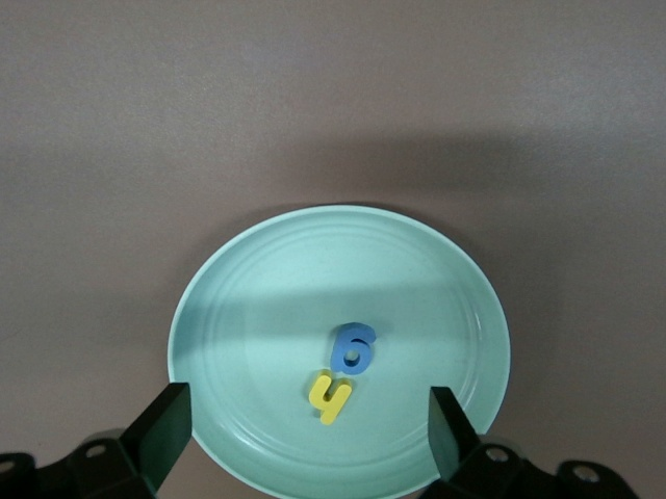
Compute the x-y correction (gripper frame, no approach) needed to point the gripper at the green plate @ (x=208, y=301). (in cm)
6.5 centimetres to the left; 2.7 centimetres up
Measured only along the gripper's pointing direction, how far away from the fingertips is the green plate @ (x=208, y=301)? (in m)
0.077 metres
